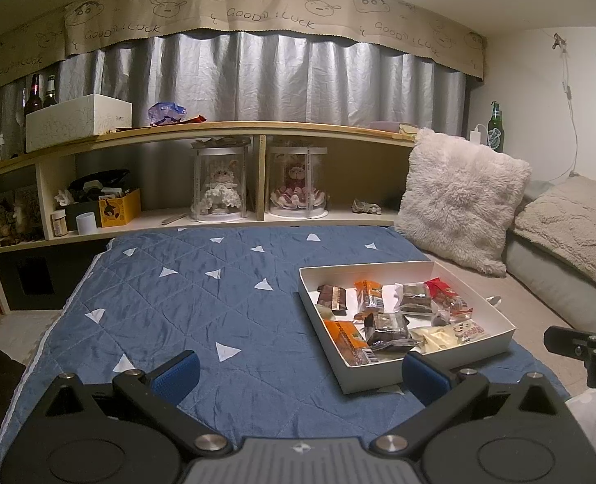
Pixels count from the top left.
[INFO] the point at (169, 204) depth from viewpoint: 106.7 centimetres.
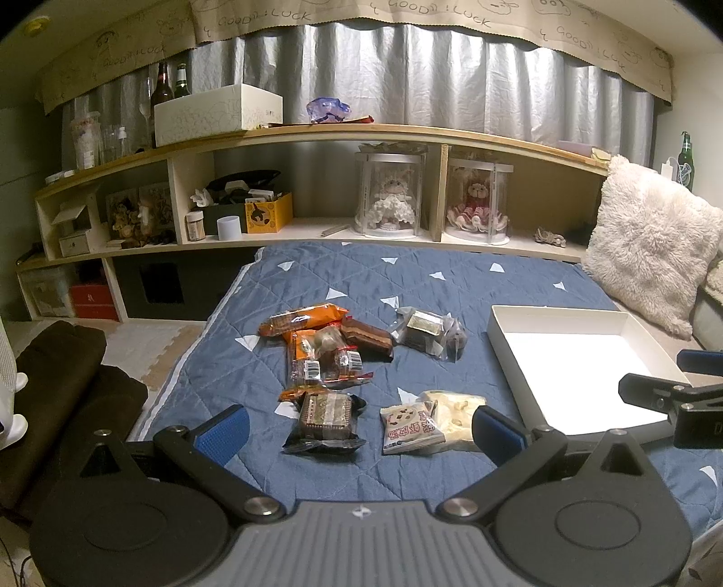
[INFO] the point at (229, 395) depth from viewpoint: 37.6 centimetres.
